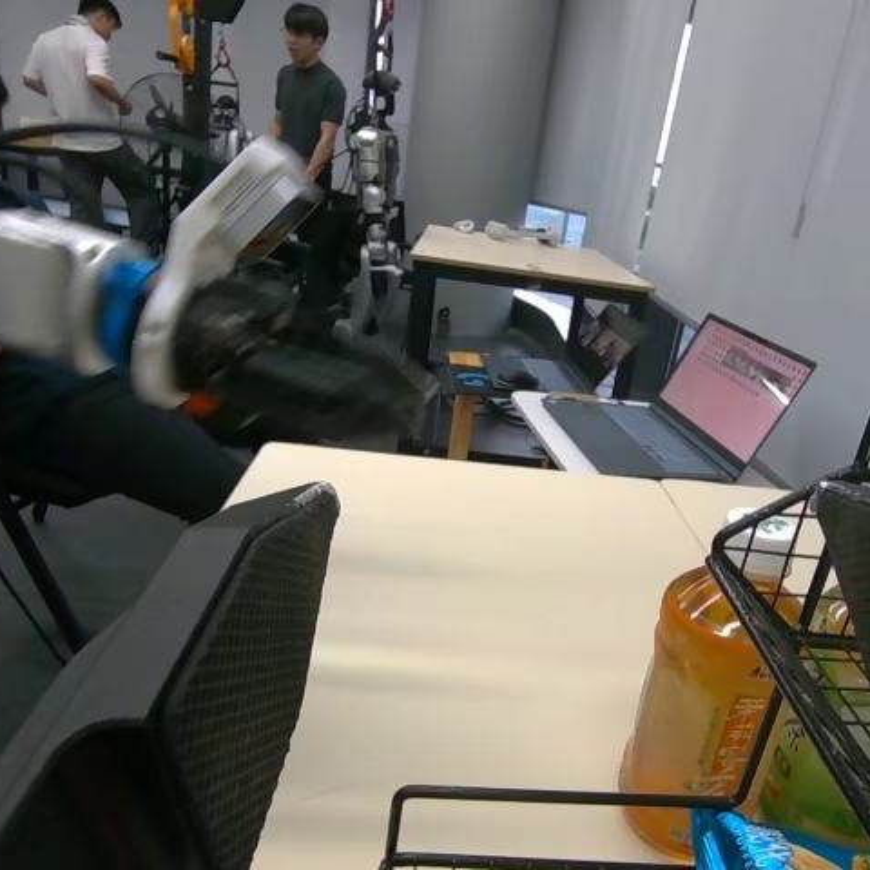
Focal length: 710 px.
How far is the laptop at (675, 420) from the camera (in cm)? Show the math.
Actual size ~ 36.4 cm
Edge pixels: (593, 463), (801, 357)
Size in the image = sqrt((801 - 593)**2 + (463 - 357)**2) = 233 px
Depth = focal length * actual size / size in the image = 710 * 36.4 / 233 = 110.9 cm
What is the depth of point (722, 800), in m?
0.256
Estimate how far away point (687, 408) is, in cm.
127.8
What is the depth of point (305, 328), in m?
0.298
